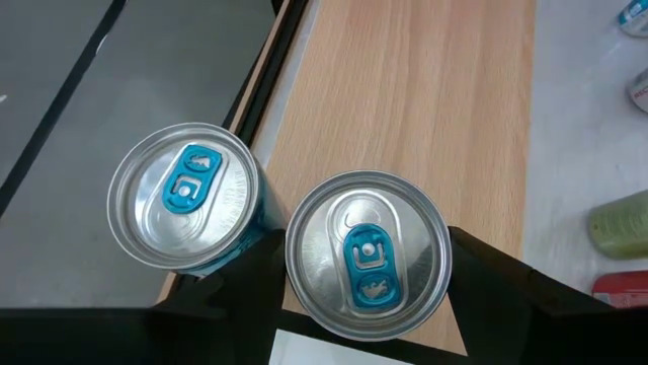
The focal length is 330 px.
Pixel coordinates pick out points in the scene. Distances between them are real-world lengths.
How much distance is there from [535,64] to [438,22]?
0.787 ft

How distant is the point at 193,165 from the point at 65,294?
1468 mm

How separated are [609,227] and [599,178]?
0.069m

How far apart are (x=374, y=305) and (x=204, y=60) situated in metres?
1.635

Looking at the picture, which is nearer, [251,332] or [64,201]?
[251,332]

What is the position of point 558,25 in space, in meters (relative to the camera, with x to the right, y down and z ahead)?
(0.328, -0.227, 0.460)

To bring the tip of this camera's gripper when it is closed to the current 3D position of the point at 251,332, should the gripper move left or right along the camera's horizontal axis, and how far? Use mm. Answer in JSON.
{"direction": "left", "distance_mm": 26}

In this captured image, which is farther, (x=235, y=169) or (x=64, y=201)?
(x=64, y=201)

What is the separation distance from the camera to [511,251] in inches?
8.87

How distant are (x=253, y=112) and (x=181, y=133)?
0.322 meters

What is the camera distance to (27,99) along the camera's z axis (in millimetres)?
1470

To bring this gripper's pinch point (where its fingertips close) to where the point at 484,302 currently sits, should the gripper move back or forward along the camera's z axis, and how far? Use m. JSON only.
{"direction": "back", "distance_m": 0.035}

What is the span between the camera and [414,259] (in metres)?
0.097

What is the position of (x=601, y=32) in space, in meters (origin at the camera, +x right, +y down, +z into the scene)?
(0.384, -0.213, 0.453)

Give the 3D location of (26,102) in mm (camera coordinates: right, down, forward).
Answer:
(-1356, -375, 1466)

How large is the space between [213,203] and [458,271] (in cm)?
7.7

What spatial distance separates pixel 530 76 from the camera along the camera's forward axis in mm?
269

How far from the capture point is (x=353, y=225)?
10.0 centimetres

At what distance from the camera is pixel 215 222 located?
10.6 cm

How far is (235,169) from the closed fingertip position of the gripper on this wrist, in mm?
48

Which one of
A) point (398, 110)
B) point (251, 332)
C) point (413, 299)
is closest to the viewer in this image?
point (251, 332)

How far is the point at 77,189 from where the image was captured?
1319mm

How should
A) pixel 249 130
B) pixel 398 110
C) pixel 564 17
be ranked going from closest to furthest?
pixel 398 110, pixel 249 130, pixel 564 17

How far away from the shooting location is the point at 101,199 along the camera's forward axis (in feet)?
4.267

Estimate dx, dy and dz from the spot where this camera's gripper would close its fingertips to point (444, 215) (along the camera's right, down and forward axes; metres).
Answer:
(0.075, 0.002, 0.126)

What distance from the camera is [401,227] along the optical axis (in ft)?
0.327
